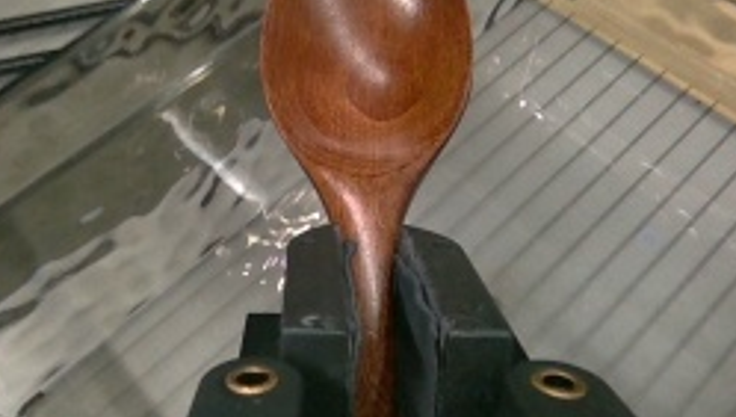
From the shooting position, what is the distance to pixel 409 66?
99 mm

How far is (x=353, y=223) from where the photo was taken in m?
0.10

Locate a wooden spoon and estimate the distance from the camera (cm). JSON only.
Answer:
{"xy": [368, 54], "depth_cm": 10.0}

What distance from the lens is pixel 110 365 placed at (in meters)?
0.18

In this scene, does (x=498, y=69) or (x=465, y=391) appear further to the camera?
(x=498, y=69)

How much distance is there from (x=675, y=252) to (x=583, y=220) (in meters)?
0.03

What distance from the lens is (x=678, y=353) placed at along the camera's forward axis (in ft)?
0.61

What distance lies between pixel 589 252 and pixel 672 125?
60 millimetres

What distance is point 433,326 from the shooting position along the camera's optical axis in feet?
0.24

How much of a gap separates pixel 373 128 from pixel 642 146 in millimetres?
155

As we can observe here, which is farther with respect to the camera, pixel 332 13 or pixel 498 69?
pixel 498 69

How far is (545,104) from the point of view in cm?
23.4

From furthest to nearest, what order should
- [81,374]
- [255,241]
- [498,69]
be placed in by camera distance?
[498,69] > [255,241] > [81,374]

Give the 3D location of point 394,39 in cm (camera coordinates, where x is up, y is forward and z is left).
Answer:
(2.6, 10.0, -0.4)

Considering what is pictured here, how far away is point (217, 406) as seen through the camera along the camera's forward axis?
6.1cm

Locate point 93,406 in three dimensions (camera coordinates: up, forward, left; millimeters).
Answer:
(-58, 179, 80)

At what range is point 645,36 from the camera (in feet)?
0.80

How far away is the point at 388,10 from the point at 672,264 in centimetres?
14.0
